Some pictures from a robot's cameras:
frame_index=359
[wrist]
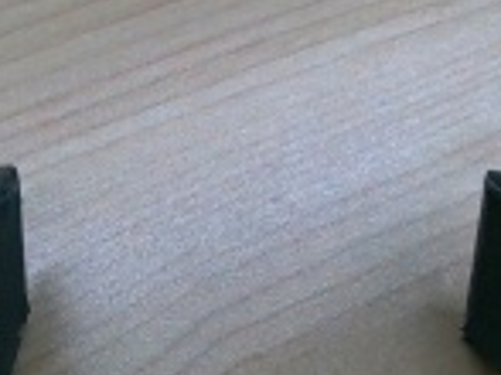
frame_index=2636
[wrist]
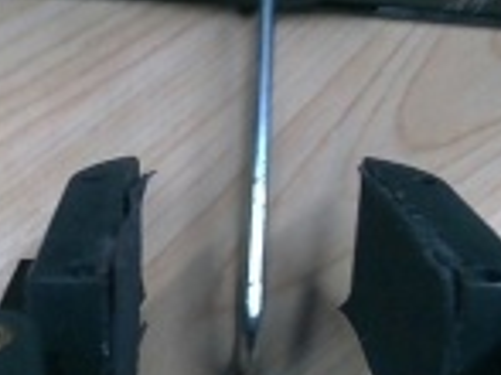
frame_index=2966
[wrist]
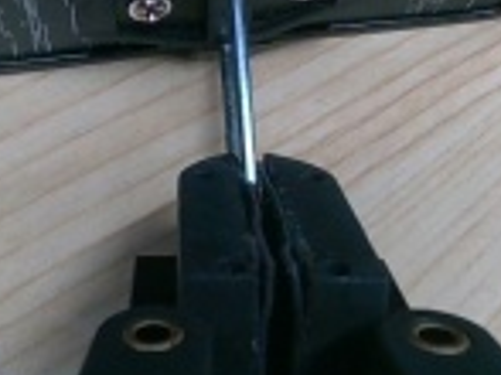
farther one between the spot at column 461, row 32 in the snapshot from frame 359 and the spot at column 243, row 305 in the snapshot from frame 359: spot at column 461, row 32 in the snapshot from frame 359
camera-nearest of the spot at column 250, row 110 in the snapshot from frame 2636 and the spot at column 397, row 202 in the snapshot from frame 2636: spot at column 397, row 202 in the snapshot from frame 2636
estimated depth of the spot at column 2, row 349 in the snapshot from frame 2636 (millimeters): 66
